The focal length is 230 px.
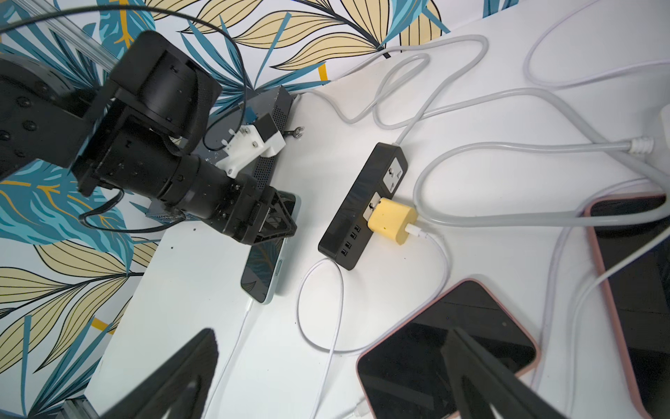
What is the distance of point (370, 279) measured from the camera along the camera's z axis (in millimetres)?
286

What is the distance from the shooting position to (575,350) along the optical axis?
0.587 feet

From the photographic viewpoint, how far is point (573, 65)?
0.273m

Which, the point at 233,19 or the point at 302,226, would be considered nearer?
the point at 302,226

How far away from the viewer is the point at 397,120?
0.379m

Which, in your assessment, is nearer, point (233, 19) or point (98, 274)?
point (233, 19)

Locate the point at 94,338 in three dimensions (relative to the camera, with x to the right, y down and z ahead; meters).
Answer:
(-0.580, 0.303, 0.579)

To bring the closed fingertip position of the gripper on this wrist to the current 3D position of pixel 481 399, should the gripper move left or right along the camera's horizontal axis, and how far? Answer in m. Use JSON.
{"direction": "right", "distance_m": 0.049}

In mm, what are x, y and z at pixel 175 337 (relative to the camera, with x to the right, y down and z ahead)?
(-283, 224, 432)

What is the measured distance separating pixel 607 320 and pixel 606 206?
87 mm

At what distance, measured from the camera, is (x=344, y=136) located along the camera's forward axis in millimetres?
433

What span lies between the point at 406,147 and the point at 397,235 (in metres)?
0.140

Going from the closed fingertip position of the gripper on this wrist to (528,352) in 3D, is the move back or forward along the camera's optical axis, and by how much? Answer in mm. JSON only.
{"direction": "forward", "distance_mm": 88}

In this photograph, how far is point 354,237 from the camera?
11.33 inches

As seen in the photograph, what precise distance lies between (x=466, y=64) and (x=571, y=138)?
183mm

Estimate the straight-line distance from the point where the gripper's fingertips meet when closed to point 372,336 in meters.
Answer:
0.188

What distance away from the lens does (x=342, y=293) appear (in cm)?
29.7

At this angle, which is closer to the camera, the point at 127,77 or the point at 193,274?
the point at 127,77

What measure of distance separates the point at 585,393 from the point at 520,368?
3.8cm

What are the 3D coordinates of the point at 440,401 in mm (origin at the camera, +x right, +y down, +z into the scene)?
(94, 153, 198)

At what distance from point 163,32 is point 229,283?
561 mm

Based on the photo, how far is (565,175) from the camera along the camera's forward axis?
23.0 centimetres

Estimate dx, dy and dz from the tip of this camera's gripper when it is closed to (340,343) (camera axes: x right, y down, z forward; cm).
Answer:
(1.2, 9.7, 17.7)

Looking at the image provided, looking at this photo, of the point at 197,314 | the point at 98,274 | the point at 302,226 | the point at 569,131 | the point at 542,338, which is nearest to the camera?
the point at 542,338

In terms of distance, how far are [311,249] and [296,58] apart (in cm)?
41.6

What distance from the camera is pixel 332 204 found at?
0.374m

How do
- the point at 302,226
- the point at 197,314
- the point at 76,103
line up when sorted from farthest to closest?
the point at 197,314 → the point at 302,226 → the point at 76,103
